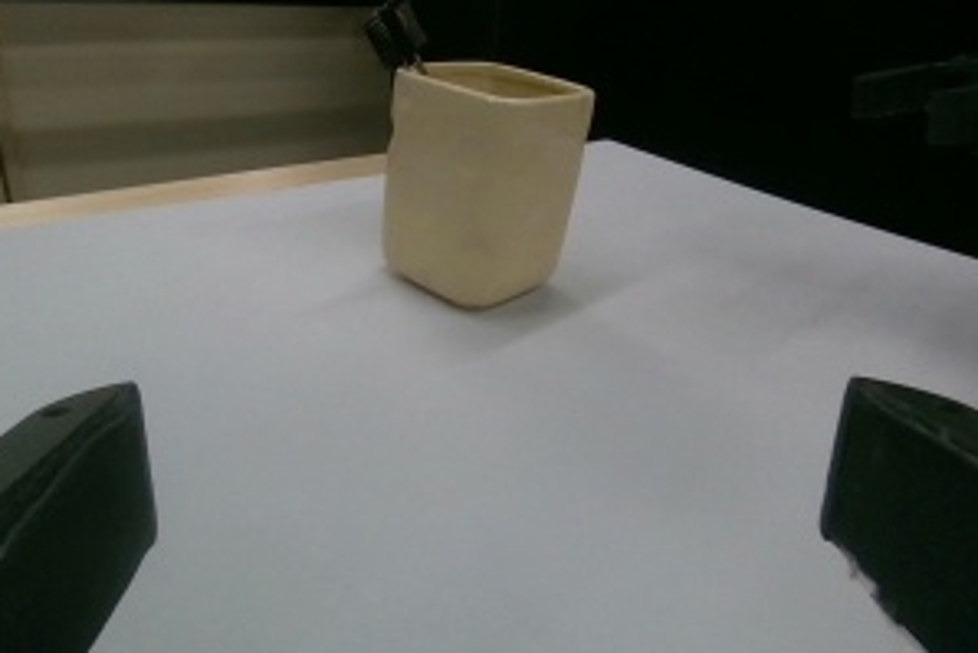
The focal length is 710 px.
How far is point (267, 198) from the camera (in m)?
0.490
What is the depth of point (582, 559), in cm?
23.5
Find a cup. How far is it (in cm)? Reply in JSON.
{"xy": [490, 123], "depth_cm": 32.4}
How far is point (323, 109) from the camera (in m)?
1.839
